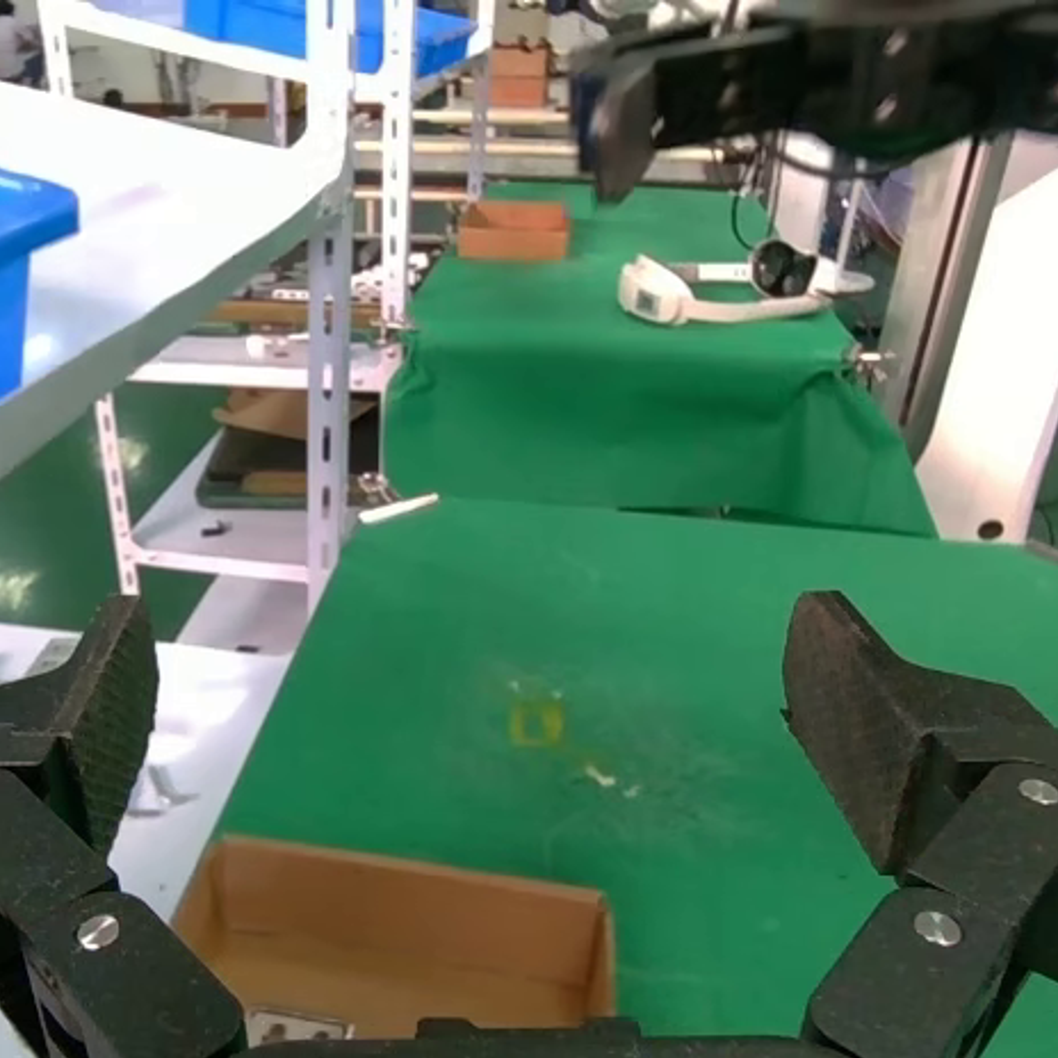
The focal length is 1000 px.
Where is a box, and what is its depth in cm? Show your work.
Location: (507, 229)
Endpoints: (459, 231), (568, 231)
Size in pixels = 568 - 459 = 109 px
Real size ≈ 17.8 cm
Depth = focal length × real size / size in pixels = 1000 × 17.8 / 109 = 163.3 cm
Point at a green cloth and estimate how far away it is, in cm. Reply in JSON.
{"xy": [500, 603], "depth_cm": 70.5}
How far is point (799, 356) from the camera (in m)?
1.233
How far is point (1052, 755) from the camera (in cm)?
11.3
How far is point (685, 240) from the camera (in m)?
1.669
